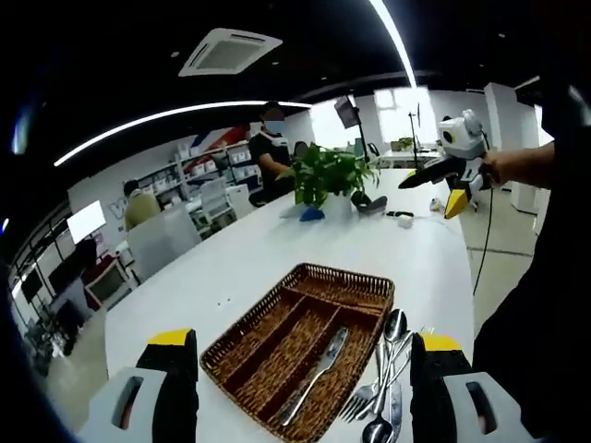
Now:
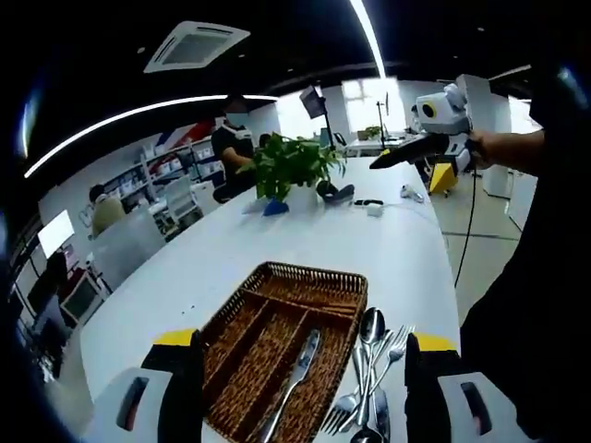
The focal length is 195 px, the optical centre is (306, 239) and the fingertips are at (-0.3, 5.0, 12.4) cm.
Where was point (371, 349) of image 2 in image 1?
[393, 347]
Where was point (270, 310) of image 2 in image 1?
[304, 306]
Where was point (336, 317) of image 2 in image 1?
[365, 314]
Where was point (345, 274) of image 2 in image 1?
[375, 278]
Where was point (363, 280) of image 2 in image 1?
[390, 284]
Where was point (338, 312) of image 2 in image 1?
[366, 310]
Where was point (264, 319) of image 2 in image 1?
[299, 313]
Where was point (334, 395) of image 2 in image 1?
[355, 385]
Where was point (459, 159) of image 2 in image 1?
[472, 184]
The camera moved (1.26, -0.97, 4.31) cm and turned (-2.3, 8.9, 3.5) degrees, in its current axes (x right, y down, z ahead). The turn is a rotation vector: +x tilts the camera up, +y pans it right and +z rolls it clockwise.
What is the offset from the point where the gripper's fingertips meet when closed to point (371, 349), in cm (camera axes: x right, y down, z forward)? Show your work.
In image 1: (393, 347)
Lens distortion: large, but it has little effect on this depth
Without the rotation = (393, 347) rotated by (2.3, -8.9, -3.5) degrees = (363, 327)
Shift in y = 327 - 349 = -22 px
Pixels from centre = 327 - 239 = 88 px
Depth = (focal length * move down - pixels from centre * move ahead) / shift = (195 * (-0.97) - 88 * 4.31) / (-22) = (-189.15 - 379.28) / (-22) = -568.43 / (-22) = 25.8 cm
Right of the camera ~ 10.3 cm
Down from the camera ~ 17.3 cm
Offset = (right, down, depth) - fingertips = (10.3, 17.3, 25.8) - (-0.3, 5.0, 12.4) = (10.6, 12.3, 13.4) cm
Is that point where the fingertips would close? no
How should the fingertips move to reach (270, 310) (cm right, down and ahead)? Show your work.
In image 1: (304, 306)
Lens distortion: too large to triangulate
Depth by eye ~ 35.6 cm
Right of the camera ~ -7.0 cm
Down from the camera ~ 13.8 cm
Offset = (right, down, depth) - fingertips = (-7.0, 13.8, 35.6) - (-0.3, 5.0, 12.4) = (-6.7, 8.8, 23.2) cm
Is that point where the fingertips would close? no
